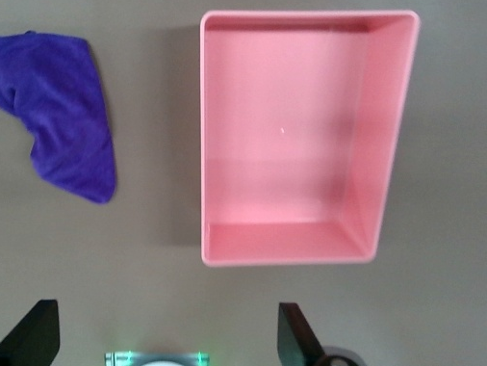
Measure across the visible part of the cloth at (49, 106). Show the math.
Physical size ≈ 22.1 cm
Edges: (35, 32), (65, 190)
Size in pixels = √((65 − 35)² + (190 − 32)²) = 161 px
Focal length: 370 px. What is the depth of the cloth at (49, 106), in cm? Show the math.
Depth = focal length × physical size / size in pixels = 370 × 22.1 / 161 = 50.8 cm
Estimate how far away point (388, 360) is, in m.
0.722
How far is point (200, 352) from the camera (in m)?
0.703
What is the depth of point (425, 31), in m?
0.502
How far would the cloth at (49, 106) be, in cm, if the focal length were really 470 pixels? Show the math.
Depth = focal length × physical size / size in pixels = 470 × 22.1 / 161 = 64.5 cm
